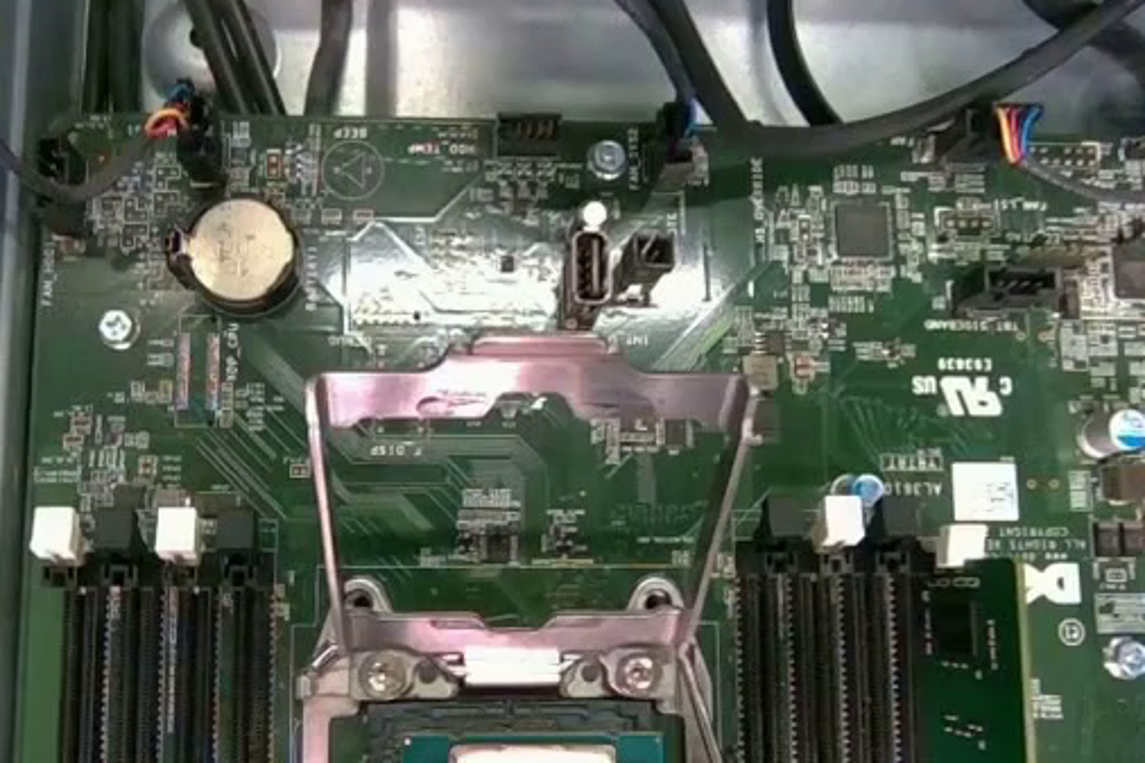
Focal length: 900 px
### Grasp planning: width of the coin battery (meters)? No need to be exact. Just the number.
0.02

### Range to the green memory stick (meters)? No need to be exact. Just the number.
0.15

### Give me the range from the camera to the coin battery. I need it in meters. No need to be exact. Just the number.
0.17

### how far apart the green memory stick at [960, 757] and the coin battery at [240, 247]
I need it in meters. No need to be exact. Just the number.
0.16

